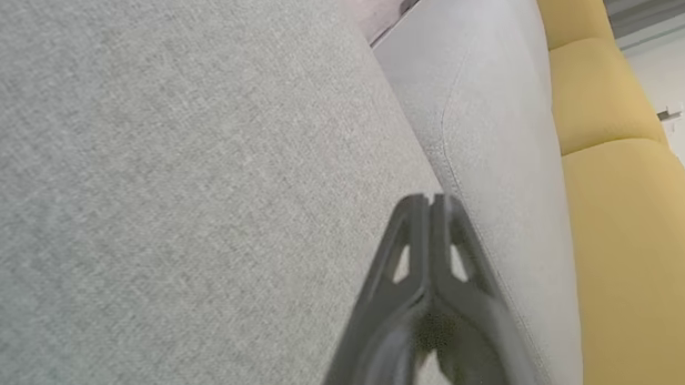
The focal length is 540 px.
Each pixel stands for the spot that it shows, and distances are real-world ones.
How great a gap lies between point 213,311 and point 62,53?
0.083 m

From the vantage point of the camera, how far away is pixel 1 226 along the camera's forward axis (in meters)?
0.131

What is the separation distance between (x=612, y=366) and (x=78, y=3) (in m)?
0.965

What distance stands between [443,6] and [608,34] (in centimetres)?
176.8

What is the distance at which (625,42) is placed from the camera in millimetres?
3142

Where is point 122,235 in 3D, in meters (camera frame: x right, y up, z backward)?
(-0.058, -0.011, -0.155)

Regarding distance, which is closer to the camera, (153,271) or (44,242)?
(44,242)

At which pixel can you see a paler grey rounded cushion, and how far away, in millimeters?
[481,112], 712 millimeters

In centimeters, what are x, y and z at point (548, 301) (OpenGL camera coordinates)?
(28.1, -14.9, -71.7)

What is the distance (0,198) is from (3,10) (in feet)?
0.161

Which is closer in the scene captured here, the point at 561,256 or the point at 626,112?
the point at 561,256

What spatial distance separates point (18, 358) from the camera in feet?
0.415

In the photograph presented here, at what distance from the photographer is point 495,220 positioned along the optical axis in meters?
0.635

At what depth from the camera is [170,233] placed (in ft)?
0.549

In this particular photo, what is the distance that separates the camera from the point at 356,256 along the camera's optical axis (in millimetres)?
249

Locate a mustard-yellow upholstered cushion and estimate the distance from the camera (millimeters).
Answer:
(670, 323), 897 millimeters

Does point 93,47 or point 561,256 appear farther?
point 561,256

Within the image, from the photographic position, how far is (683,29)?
2885 millimetres

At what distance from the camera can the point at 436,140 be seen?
23.84 inches
